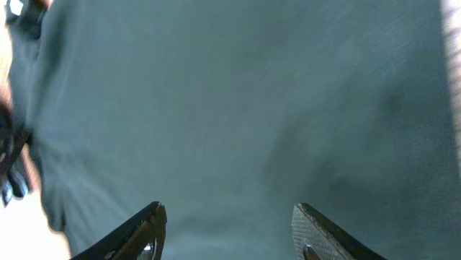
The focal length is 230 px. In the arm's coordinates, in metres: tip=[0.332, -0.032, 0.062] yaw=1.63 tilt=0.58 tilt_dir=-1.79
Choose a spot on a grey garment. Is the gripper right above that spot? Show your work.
Grey garment: pixel (227, 108)
Where the gripper would land: (285, 158)
Offset right in the picture ≈ -0.045 m
Offset up in the picture ≈ 0.028 m
Picture right, in the arm's axes = (cos(yaw), sin(yaw)) = (cos(1.63), sin(1.63)) = (-0.059, 0.998)
Picture up, in the arm's axes = (-sin(yaw), cos(yaw)) = (-0.998, -0.059)
Move = offset right × picture right + offset up × picture up = -0.045 × (-0.059, 0.998) + 0.028 × (-0.998, -0.059) = (-0.025, -0.047) m
Goal = tip + move = (0.332, -0.032) + (-0.025, -0.047) = (0.307, -0.079) m
Distance to move = √((-0.025)² + (-0.047)²) = 0.053 m
Lined up (within 0.02 m)? 0.053 ≥ 0.02, so no
